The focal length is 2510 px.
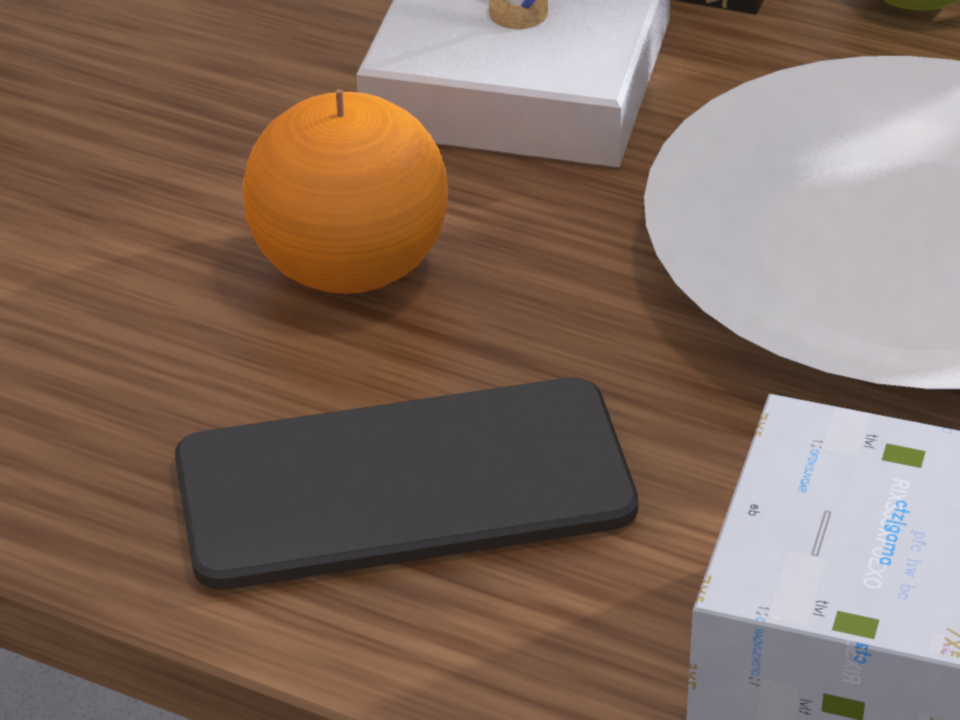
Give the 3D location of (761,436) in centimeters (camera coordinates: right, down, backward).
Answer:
(8.4, 2.3, -74.7)

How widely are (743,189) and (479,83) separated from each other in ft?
0.355

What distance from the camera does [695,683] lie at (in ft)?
2.340

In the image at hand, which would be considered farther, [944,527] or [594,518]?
[594,518]

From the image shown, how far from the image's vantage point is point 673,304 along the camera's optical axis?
899 millimetres

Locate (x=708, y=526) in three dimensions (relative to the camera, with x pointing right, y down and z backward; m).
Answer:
(0.074, 0.054, -0.813)

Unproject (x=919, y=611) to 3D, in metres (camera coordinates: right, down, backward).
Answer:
(0.121, 0.069, -0.692)

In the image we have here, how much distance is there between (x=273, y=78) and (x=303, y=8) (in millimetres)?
52

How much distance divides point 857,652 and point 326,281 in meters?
0.273

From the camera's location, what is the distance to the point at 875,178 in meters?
0.947

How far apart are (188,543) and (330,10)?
0.316m

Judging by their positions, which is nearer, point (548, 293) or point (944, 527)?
point (944, 527)

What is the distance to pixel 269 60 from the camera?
40.22 inches

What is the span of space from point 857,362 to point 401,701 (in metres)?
0.204

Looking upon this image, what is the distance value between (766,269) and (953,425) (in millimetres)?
98

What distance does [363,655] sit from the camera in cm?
77.3

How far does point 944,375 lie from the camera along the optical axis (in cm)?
84.0

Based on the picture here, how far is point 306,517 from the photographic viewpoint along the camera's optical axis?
2.649ft

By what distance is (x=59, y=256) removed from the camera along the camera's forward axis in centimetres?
92.6

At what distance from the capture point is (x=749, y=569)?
70.5 cm

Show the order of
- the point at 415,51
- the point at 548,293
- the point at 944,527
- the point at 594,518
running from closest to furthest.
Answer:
the point at 944,527 → the point at 594,518 → the point at 548,293 → the point at 415,51

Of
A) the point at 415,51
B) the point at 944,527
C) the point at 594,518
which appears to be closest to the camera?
the point at 944,527
